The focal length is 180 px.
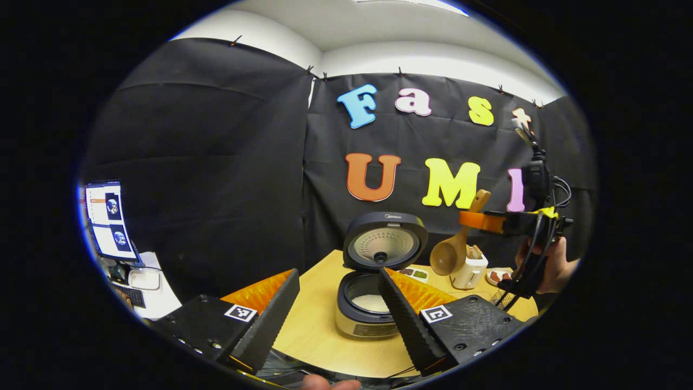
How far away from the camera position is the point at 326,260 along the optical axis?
2.537ft

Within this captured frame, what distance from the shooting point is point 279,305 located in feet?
0.291

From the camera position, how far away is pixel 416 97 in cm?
76.1

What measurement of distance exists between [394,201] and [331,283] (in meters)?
0.532

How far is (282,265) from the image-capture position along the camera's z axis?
2.968ft

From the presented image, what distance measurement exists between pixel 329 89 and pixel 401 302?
46.95 inches

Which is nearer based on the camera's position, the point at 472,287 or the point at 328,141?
the point at 472,287

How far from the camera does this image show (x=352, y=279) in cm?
37.7

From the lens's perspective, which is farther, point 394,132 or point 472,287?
point 394,132

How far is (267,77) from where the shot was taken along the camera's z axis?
2.025 feet

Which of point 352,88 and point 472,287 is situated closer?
point 472,287

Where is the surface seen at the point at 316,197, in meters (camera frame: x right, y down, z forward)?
(-0.161, -0.006, 0.951)

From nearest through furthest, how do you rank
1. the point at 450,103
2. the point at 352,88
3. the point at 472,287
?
1. the point at 472,287
2. the point at 450,103
3. the point at 352,88

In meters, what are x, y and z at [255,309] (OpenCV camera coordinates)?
(-0.053, 0.074, 0.072)

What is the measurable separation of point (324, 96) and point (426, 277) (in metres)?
1.245

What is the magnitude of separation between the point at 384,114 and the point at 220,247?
1.108 metres

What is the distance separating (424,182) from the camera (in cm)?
80.5

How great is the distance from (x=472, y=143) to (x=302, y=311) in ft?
3.667

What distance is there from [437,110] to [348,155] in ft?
1.924

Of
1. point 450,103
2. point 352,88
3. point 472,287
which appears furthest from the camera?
point 352,88

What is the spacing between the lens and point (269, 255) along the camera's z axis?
32.39 inches

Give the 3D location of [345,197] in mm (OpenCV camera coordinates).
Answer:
(1, -5, 918)

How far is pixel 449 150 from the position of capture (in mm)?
748
